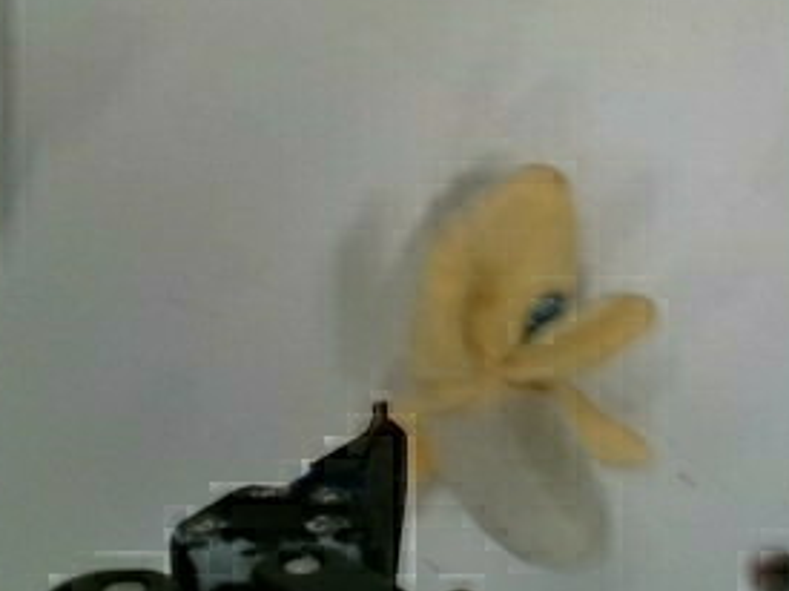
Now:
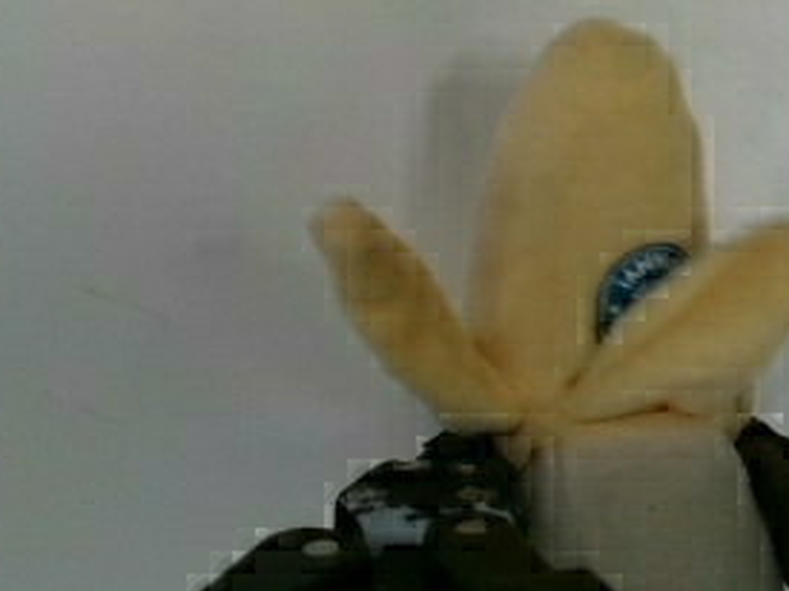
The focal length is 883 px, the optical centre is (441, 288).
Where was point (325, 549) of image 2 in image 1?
on the gripper
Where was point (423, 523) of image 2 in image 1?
on the gripper
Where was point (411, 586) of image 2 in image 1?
on the gripper
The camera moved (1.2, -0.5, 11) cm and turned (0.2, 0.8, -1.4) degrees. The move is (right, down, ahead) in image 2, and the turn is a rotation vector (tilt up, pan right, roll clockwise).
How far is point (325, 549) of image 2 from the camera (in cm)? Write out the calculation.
Match in image 1: it moves with the camera, so can't triangulate
Depth ≈ 10.5 cm
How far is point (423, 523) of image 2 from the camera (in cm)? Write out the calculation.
Match in image 1: it moves with the camera, so can't triangulate
Depth ≈ 11.8 cm
